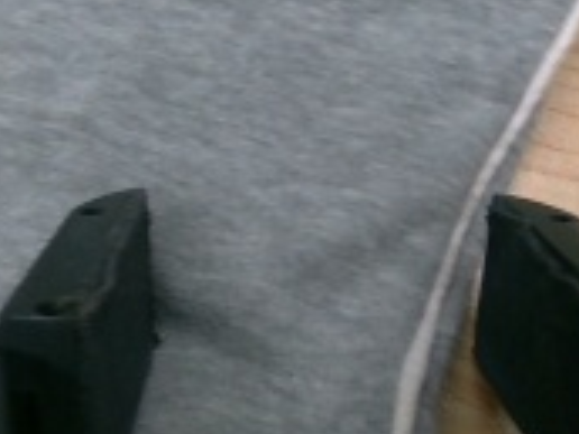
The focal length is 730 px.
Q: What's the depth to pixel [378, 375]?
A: about 89 mm
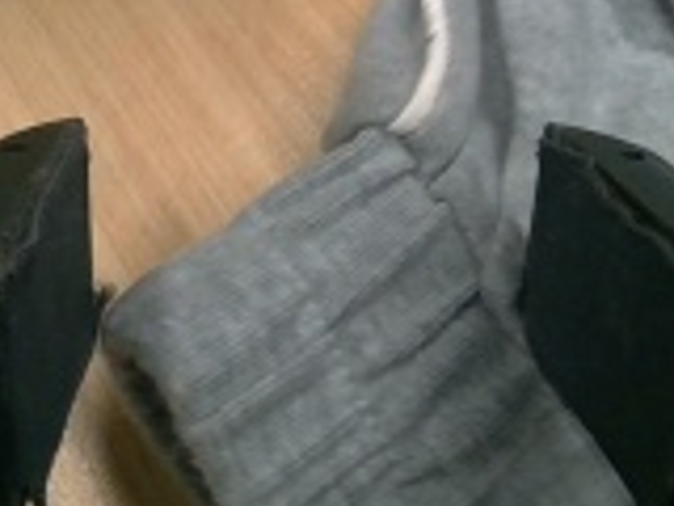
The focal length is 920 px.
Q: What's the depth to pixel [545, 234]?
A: about 94 mm
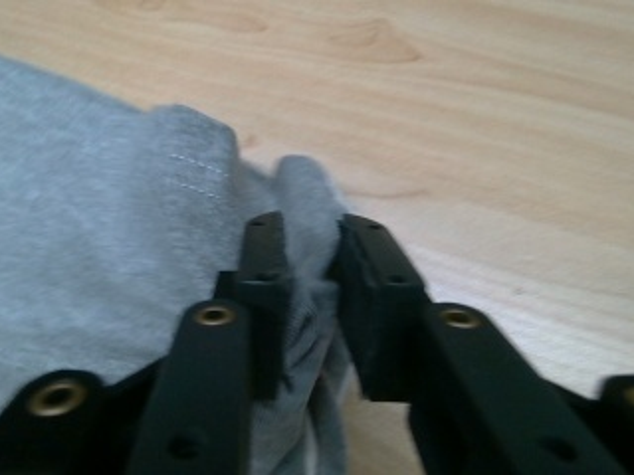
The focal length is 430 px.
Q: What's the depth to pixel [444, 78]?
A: about 176 mm
